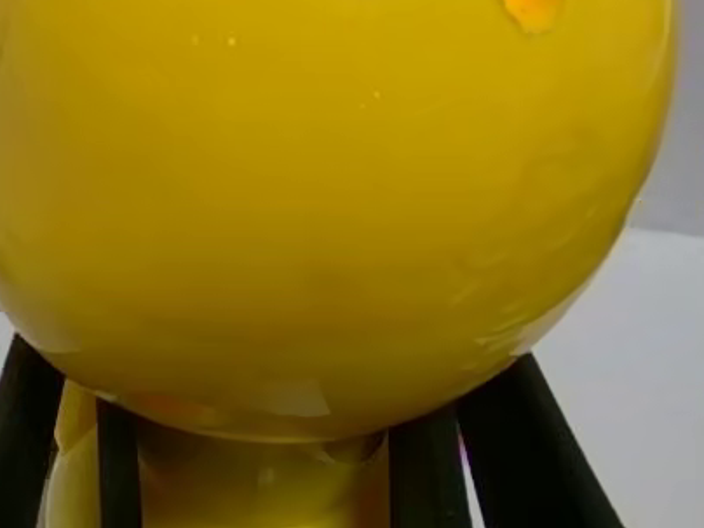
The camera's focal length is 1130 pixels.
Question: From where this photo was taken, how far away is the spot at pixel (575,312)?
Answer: about 15.9 inches

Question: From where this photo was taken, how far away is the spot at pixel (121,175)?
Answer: about 2.8 inches

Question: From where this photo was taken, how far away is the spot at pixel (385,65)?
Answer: about 2.7 inches

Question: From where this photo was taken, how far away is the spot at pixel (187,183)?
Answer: about 2.8 inches

